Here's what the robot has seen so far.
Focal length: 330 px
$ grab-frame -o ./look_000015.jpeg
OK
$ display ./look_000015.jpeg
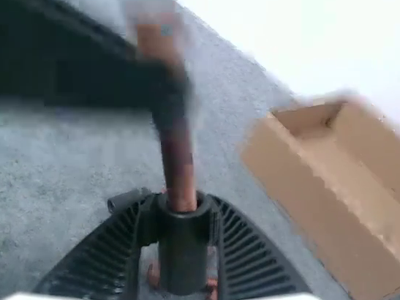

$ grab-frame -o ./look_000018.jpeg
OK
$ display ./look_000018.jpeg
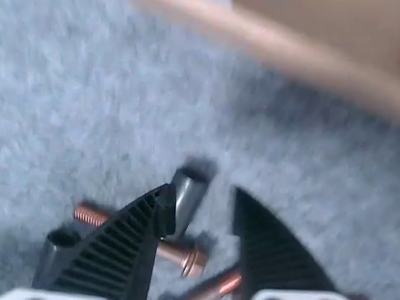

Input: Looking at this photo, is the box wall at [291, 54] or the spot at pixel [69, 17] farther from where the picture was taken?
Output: The spot at pixel [69, 17]
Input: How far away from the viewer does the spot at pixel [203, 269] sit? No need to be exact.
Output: 18 cm
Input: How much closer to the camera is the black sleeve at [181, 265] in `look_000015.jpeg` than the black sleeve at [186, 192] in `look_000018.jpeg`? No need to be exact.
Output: 4 cm
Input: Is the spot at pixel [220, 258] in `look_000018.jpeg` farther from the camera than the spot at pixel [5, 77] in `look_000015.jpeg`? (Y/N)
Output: Y
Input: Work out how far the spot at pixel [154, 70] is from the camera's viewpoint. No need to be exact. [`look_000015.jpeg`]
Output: 8 cm
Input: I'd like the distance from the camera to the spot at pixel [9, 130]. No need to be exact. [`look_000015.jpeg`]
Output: 30 cm
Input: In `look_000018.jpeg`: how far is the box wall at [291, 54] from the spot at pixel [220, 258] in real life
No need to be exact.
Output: 12 cm
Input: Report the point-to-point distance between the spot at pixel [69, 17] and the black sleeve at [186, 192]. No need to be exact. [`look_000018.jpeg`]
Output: 10 cm
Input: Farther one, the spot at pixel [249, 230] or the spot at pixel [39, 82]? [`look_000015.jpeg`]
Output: The spot at pixel [249, 230]
